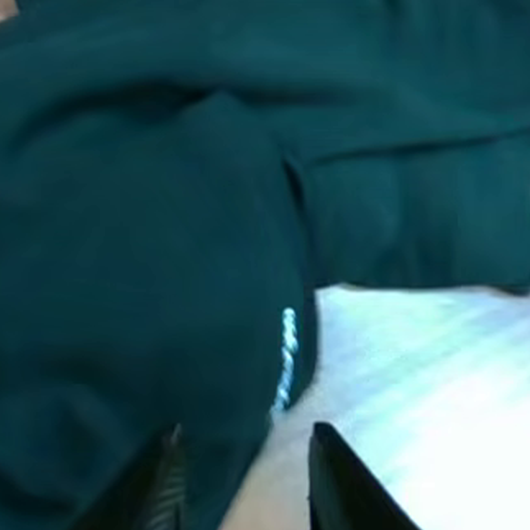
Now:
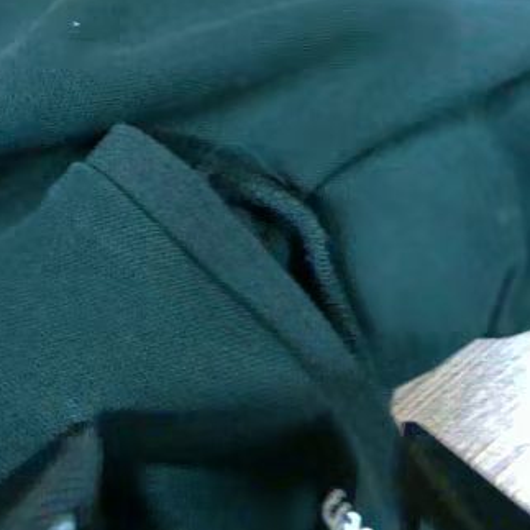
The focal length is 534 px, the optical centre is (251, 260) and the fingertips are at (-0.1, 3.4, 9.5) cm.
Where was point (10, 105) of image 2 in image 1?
[163, 60]
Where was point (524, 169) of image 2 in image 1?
[404, 198]
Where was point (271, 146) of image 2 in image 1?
[290, 135]
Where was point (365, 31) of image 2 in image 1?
[353, 92]
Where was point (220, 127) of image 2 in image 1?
[268, 113]
